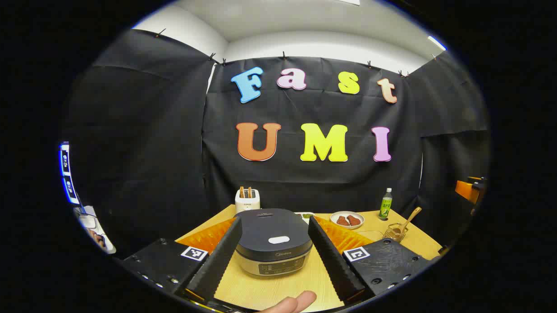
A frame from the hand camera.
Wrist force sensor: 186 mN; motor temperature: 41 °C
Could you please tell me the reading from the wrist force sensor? The wrist force sensor reads 186 mN.
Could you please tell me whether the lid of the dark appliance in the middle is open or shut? It is shut.
how far apart the white toaster at pixel column 247, row 199 and the green bottle at pixel column 385, row 203 ~0.758 m
What distance is the green bottle at pixel column 385, row 203 from the camera at? ~0.602 m
Estimate depth: the white toaster at pixel column 247, row 199. ~0.642 m
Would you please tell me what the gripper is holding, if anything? The gripper does not appear to be holding anything.
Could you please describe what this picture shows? A wide-angle gripper view shows a wooden table with kitchen items on it, in front of black curtains decorated with colourful letters.
How far would I have to move to get from point column 267, row 58 to the rice cooker at pixel column 273, row 247 in a straight line? ~1.402 m
